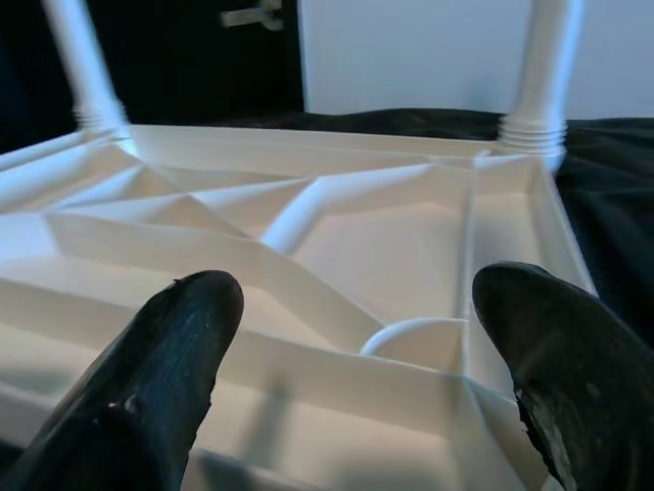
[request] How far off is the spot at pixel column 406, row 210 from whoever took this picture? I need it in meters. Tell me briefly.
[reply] That's 0.304 metres.
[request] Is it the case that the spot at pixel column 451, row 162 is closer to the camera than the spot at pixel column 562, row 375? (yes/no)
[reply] no
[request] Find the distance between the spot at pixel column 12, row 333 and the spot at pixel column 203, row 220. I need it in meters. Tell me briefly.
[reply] roughly 0.117 metres
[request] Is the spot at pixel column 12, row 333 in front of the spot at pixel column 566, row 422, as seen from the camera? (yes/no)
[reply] no
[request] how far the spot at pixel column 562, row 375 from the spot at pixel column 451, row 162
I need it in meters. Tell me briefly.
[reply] Estimated: 0.270 metres.
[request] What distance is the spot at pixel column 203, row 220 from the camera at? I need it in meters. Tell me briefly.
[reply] 0.270 metres, roughly.
